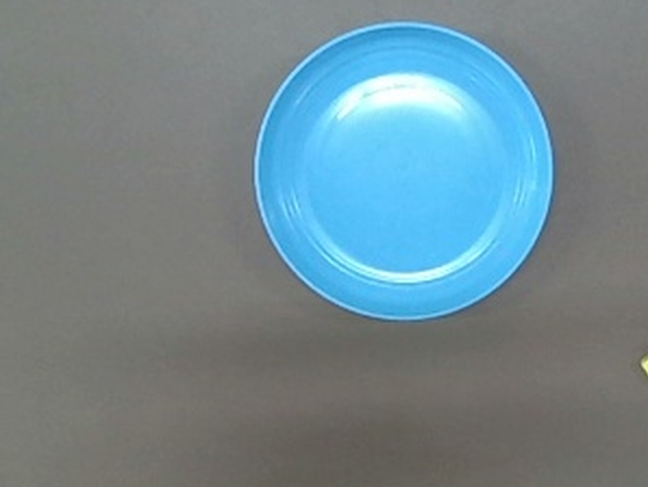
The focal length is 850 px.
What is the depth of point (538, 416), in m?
0.607
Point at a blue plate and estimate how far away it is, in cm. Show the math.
Location: (403, 155)
Opposite edges: (257, 170), (551, 170)
Span in the image = 551 − 257 = 294 px
True span ≈ 19.5 cm
Distance from the camera = focal length × true span ÷ span in the image = 850 × 19.5 ÷ 294 = 56.4 cm
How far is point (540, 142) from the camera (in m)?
0.556
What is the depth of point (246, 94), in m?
0.576
